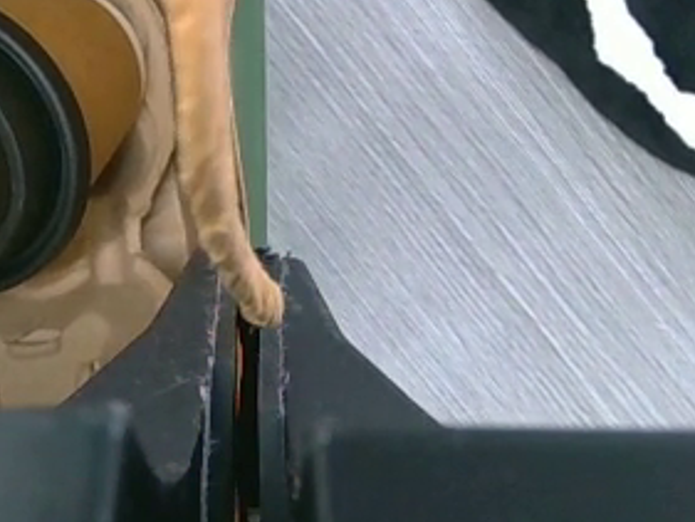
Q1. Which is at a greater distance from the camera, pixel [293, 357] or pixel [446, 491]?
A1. pixel [293, 357]

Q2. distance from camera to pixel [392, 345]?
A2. 40.9 centimeters

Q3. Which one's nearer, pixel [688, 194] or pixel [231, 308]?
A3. pixel [231, 308]

